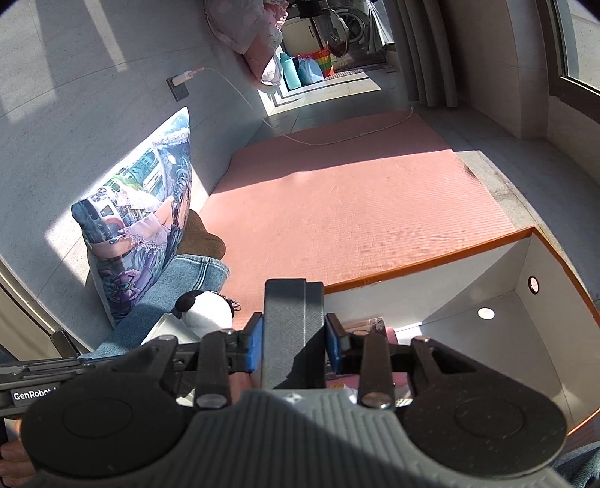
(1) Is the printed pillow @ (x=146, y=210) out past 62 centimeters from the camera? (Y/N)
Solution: N
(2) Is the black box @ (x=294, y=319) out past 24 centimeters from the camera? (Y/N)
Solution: N
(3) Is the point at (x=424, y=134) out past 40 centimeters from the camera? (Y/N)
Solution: Y
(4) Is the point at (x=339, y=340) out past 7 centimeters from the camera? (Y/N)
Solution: Y
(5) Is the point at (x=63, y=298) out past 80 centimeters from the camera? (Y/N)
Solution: N
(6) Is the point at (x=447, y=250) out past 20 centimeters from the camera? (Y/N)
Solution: Y
